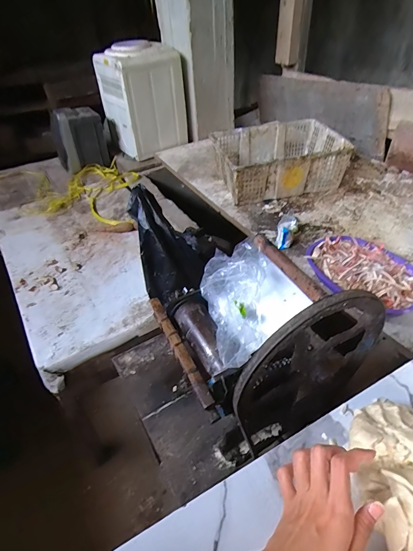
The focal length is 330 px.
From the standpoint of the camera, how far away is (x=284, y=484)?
0.327m

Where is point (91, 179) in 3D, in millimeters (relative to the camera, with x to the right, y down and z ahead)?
(-525, -438, 1513)

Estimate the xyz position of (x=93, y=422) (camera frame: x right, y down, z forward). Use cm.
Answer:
(-44.4, 57.6, 130.1)

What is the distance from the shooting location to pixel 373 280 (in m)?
0.775

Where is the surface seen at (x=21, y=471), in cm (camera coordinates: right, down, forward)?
(-66.7, 70.5, 119.5)

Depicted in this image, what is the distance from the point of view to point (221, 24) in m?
1.443

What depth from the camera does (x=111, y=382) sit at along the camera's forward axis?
1347 mm

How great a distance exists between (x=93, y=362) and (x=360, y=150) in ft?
4.713

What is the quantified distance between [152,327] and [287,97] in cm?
145.4

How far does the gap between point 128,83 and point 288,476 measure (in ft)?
5.116

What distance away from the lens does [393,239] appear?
1.039m

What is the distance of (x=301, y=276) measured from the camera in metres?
0.481

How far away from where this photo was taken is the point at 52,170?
5.595 feet

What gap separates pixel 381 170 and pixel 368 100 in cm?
29.2

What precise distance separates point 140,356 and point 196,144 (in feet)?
4.122

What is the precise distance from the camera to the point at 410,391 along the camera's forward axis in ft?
1.460

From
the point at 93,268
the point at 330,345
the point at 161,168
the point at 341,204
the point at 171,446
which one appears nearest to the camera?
the point at 330,345

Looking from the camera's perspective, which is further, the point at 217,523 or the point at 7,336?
the point at 7,336

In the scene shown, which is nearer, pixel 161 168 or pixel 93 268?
pixel 93 268

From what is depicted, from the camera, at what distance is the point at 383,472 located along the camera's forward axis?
32.4 cm

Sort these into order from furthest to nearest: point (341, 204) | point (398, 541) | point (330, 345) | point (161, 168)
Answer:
point (161, 168), point (341, 204), point (330, 345), point (398, 541)

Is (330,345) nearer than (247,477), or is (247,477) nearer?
(247,477)

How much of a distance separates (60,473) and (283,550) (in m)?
1.213
